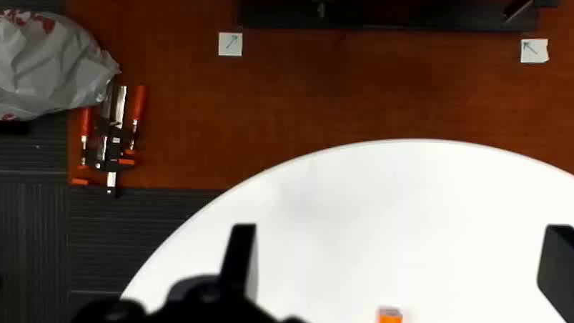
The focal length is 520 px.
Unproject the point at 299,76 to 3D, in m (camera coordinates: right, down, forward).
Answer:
(0.028, -0.193, 1.198)

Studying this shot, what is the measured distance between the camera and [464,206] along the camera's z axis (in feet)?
1.441

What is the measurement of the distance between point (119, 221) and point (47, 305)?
270mm

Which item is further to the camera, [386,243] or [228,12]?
[228,12]

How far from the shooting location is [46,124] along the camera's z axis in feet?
4.071

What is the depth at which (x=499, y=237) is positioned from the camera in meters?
0.438

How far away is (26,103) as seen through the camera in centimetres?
107.9

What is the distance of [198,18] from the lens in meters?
1.209

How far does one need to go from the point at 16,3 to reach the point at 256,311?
1351 millimetres

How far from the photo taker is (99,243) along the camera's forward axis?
1239 mm

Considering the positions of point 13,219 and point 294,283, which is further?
point 13,219

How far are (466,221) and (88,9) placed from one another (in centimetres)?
106.9

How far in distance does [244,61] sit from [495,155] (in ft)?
2.767

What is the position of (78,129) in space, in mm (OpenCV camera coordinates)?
(-478, -72, 1223)

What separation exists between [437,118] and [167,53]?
630mm

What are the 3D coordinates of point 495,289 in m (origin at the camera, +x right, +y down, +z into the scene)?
(0.177, 0.110, 0.439)

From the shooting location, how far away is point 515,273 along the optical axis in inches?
17.23

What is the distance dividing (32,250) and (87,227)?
0.145 metres

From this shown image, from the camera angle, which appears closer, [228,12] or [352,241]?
[352,241]

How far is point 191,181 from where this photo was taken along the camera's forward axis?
1222 millimetres

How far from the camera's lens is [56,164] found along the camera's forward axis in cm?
124.2
